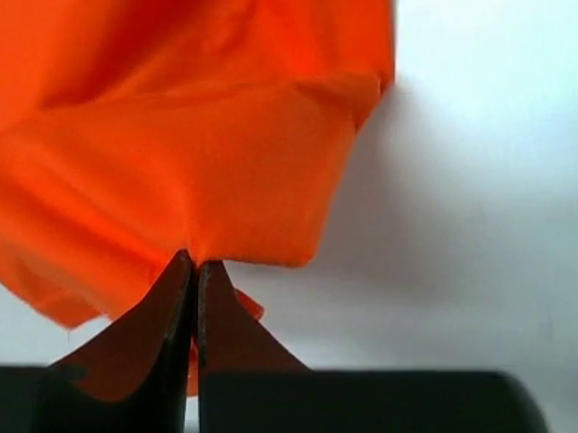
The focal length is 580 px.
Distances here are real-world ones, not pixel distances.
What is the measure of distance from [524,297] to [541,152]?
5.8 centimetres

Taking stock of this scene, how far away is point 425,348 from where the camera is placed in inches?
10.57

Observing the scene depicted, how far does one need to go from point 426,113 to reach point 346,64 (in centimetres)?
4.0

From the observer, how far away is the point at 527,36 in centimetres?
22.5

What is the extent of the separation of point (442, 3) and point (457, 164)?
2.56 inches

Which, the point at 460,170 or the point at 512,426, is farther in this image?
the point at 460,170

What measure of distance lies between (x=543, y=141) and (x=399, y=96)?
58 mm

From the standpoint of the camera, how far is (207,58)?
0.281 metres

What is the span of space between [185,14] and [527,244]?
187 millimetres

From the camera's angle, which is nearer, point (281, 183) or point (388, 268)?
point (281, 183)

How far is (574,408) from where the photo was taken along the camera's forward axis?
24.4 centimetres

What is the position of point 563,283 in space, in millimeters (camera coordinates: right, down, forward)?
(106, 25, 237)

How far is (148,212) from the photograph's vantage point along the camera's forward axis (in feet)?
0.623

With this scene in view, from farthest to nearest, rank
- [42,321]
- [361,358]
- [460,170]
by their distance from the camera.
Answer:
[42,321] → [361,358] → [460,170]

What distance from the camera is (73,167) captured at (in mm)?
208

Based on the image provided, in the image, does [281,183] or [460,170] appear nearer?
[281,183]

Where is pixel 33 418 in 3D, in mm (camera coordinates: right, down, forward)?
(-14, 11, 31)

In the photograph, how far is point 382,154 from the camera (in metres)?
0.260

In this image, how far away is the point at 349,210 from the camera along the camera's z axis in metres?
0.272

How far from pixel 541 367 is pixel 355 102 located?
131 millimetres

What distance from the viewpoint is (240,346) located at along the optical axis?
86 millimetres

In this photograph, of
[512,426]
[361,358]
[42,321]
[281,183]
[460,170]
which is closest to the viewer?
[512,426]

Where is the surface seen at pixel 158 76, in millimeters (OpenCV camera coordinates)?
(-65, -70, 282)
